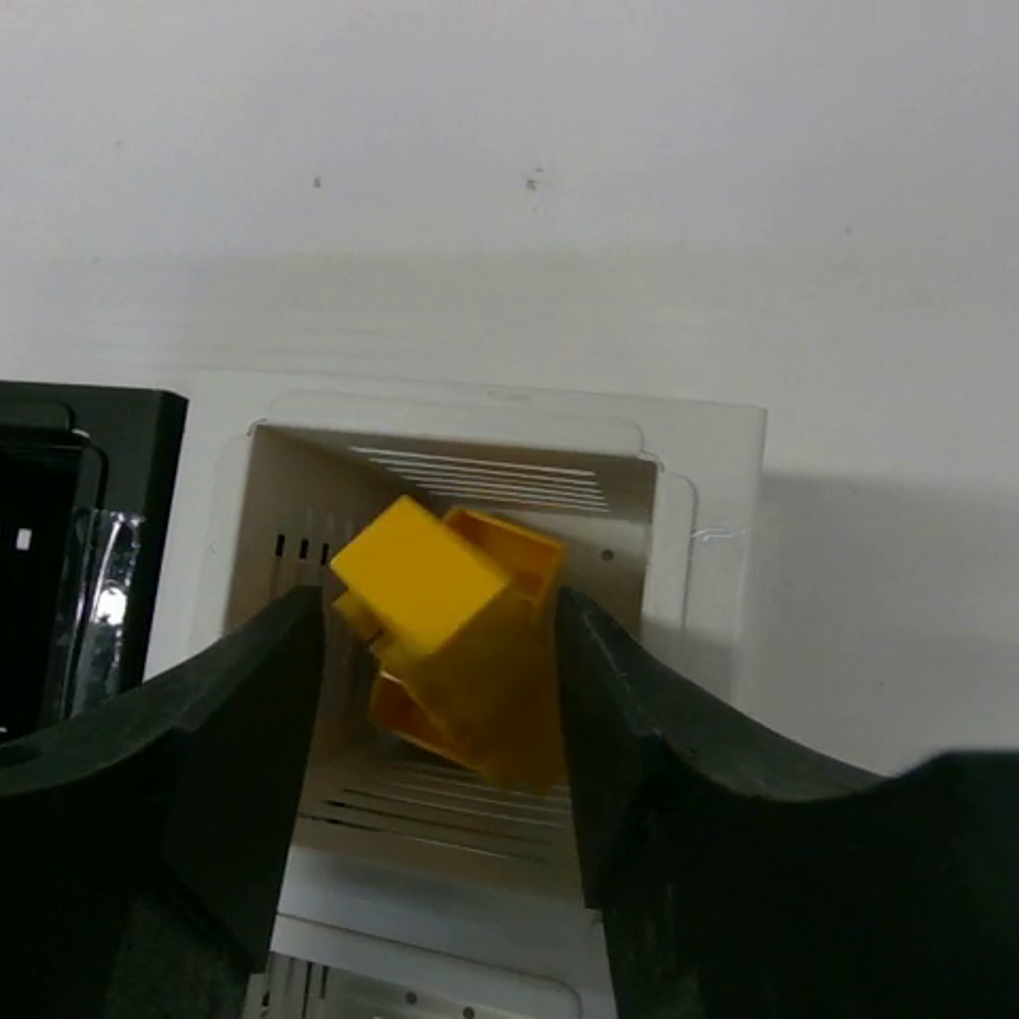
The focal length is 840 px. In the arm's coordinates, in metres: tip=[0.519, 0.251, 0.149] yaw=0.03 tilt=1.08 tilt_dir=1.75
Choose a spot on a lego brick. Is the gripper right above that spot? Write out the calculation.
Lego brick: at (451, 616)
Spot straight below the gripper: (436, 610)
Offset right in the picture: about 0.005 m
Offset up in the picture: about -0.001 m
Picture right, in the arm's axes = (cos(yaw), sin(yaw)) = (cos(0.03), sin(0.03)) = (1.000, 0.030)
Picture up, in the arm's axes = (-sin(yaw), cos(yaw)) = (-0.030, 1.000)
Move = offset right * picture right + offset up * picture up = 0.005 * (1.000, 0.030) + (-0.001) * (-0.030, 1.000) = (0.005, -0.001) m
Target = tip + move = (0.519, 0.251) + (0.005, -0.001) = (0.524, 0.250) m
Distance to move = sqrt(0.005^2 + (-0.001)^2) = 0.005 m
Lined up (within 0.02 m)? 0.005 < 0.02, so yes
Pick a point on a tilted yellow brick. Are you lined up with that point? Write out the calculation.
Tilted yellow brick: at (415, 582)
Spot straight below the gripper: (436, 610)
Offset right in the picture: about -0.002 m
Offset up in the picture: about 0.004 m
Picture right, in the arm's axes = (cos(yaw), sin(yaw)) = (cos(0.03), sin(0.03)) = (1.000, 0.030)
Picture up, in the arm's axes = (-sin(yaw), cos(yaw)) = (-0.030, 1.000)
Move = offset right * picture right + offset up * picture up = -0.002 * (1.000, 0.030) + 0.004 * (-0.030, 1.000) = (-0.002, 0.004) m
Target = tip + move = (0.519, 0.251) + (-0.002, 0.004) = (0.517, 0.255) m
Distance to move = sqrt((-0.002)^2 + 0.004^2) = 0.004 m
Lined up (within 0.02 m)? 0.004 < 0.02, so yes
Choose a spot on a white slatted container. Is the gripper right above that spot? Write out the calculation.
White slatted container: at (707, 457)
Spot straight below the gripper: (436, 610)
Offset right in the picture: about 0.048 m
Offset up in the picture: about 0.025 m
Picture right, in the arm's axes = (cos(yaw), sin(yaw)) = (cos(0.03), sin(0.03)) = (1.000, 0.030)
Picture up, in the arm's axes = (-sin(yaw), cos(yaw)) = (-0.030, 1.000)
Move = offset right * picture right + offset up * picture up = 0.048 * (1.000, 0.030) + 0.025 * (-0.030, 1.000) = (0.047, 0.026) m
Target = tip + move = (0.519, 0.251) + (0.047, 0.026) = (0.566, 0.277) m
Distance to move = sqrt(0.047^2 + 0.026^2) = 0.054 m
Lined up (within 0.02 m)? 0.054 >= 0.02, so no
